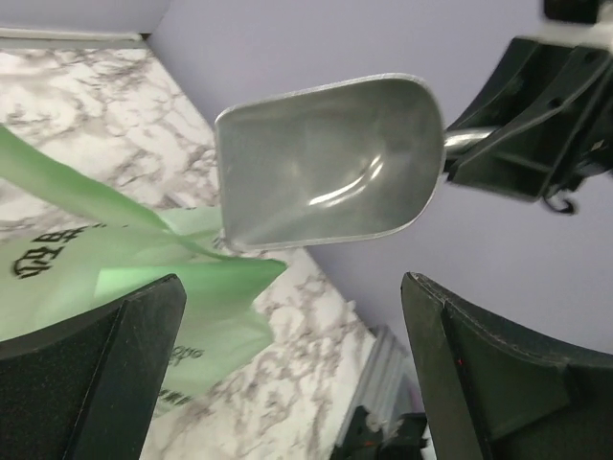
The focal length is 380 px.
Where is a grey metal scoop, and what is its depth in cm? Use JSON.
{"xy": [330, 163], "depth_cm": 19.6}
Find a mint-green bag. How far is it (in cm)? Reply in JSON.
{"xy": [60, 273], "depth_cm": 22.2}
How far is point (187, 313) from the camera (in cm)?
19.5
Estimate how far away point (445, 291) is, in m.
0.119
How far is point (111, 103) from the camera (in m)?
0.561
